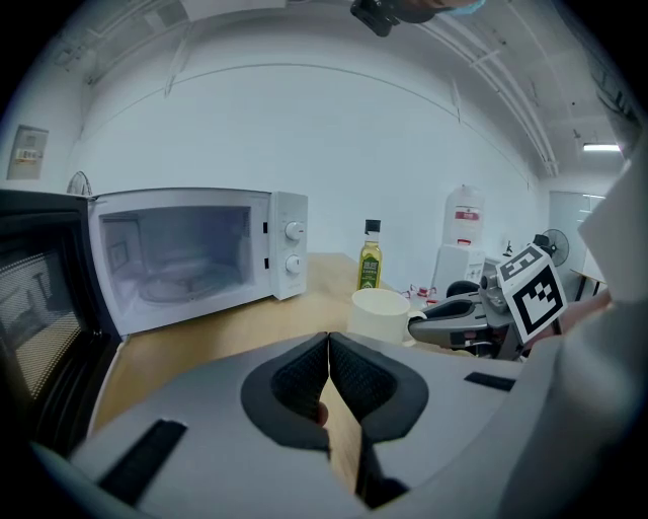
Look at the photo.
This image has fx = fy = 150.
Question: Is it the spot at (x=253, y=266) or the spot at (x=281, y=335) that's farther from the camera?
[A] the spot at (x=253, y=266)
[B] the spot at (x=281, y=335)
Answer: A

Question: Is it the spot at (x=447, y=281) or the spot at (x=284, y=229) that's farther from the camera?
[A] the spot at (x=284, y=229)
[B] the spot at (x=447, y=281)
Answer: B

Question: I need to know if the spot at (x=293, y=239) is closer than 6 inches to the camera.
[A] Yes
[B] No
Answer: B

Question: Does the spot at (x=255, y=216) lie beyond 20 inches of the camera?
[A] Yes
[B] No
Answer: B

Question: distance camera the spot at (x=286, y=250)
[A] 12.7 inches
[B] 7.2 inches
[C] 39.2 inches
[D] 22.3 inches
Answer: A

